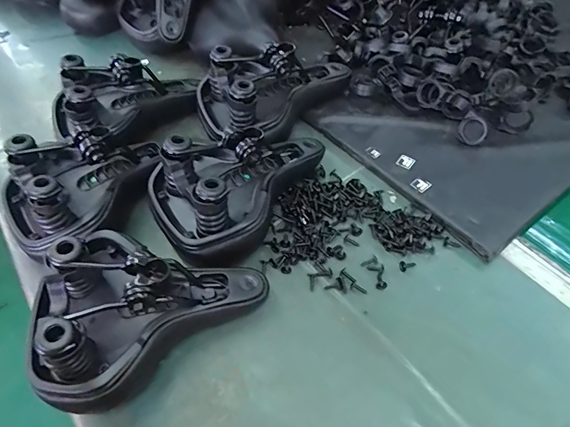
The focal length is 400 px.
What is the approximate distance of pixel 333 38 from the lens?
814 mm

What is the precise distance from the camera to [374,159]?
1.975 ft

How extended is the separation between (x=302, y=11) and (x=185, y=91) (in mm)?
332

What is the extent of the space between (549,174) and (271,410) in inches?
18.53

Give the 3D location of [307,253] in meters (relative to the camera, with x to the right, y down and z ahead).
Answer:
(0.029, 0.052, 0.519)

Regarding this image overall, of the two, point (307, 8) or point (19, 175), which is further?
point (307, 8)

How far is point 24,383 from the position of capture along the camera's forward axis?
1.188 m

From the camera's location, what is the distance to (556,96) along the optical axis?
64.0cm

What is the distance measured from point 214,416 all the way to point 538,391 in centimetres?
33.4

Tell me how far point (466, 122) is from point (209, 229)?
40.0 centimetres

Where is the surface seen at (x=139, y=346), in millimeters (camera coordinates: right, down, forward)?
(-145, 133, 402)

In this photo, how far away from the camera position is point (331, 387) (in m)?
0.432

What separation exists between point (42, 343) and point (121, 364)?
7.3 cm

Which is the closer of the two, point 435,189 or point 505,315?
point 505,315

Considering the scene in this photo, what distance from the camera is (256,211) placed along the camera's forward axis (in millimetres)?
491

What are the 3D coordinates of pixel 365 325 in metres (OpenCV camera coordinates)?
(0.093, 0.130, 0.467)

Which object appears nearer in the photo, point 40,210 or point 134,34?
point 40,210

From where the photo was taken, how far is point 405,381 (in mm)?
429

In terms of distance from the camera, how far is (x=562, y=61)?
2.178ft

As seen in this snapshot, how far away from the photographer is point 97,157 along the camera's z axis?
1.684 ft

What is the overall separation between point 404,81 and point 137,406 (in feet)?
1.936

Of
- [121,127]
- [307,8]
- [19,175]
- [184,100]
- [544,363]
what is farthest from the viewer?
[307,8]

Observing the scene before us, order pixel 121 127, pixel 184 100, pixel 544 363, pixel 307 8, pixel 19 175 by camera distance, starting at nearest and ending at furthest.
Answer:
pixel 544 363
pixel 19 175
pixel 121 127
pixel 184 100
pixel 307 8
